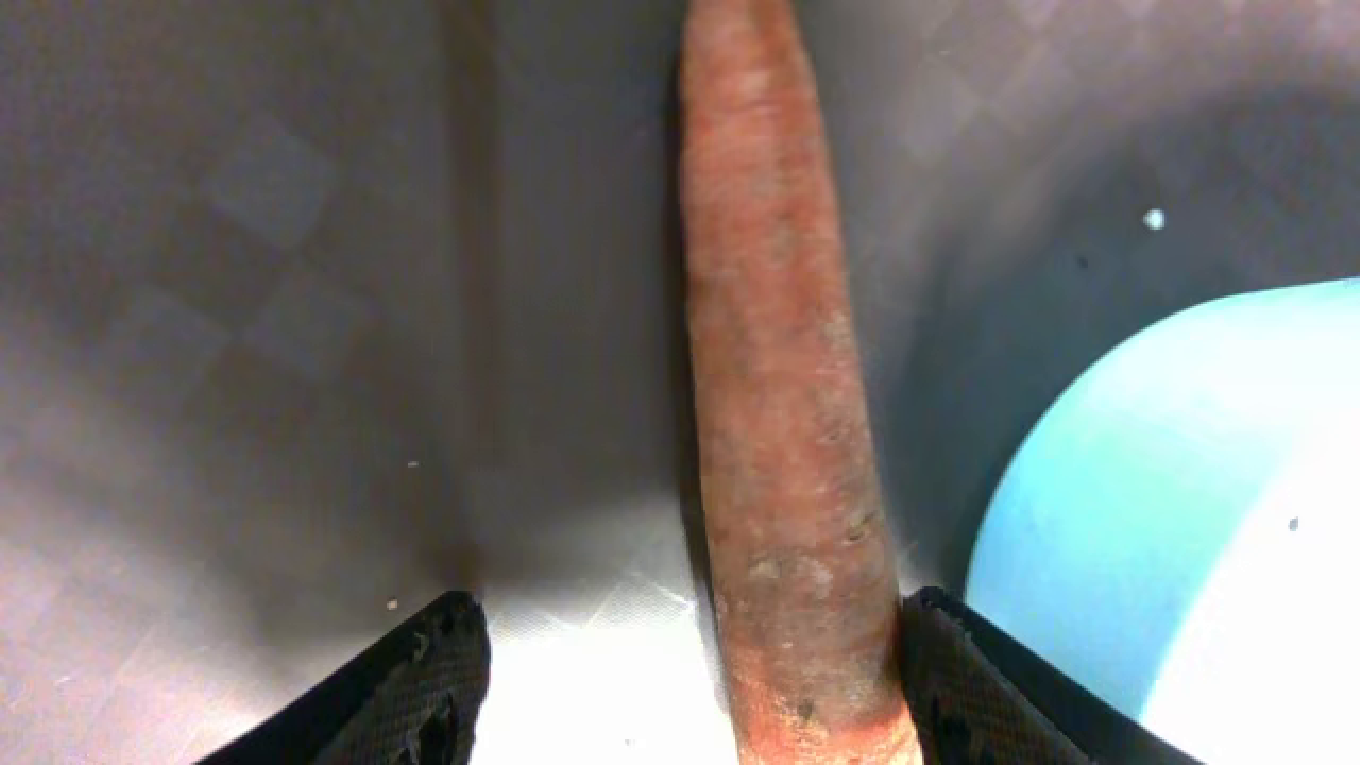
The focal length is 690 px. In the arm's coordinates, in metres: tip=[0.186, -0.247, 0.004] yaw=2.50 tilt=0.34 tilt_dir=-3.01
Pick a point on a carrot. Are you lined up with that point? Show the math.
Carrot: pixel (800, 545)
Going straight down, the gripper lands at: (660, 583)
Gap right in the image: about 0.014 m
Gap up in the image: about 0.014 m
Image right, in the arm's axes = (cos(yaw), sin(yaw)) = (cos(2.50), sin(2.50)) = (-0.801, 0.598)
Image up, in the arm's axes = (-sin(yaw), cos(yaw)) = (-0.598, -0.801)
Move = gap right * image right + gap up * image up = 0.014 * (-0.801, 0.598) + 0.014 * (-0.598, -0.801) = (-0.020, -0.003) m
New position = tip + move = (0.186, -0.247) + (-0.020, -0.003) = (0.166, -0.250) m
Length of the move = sqrt((-0.020)^2 + (-0.003)^2) = 0.02022 m
Lined up (within 0.02 m)? 0.02022 >= 0.02, so no
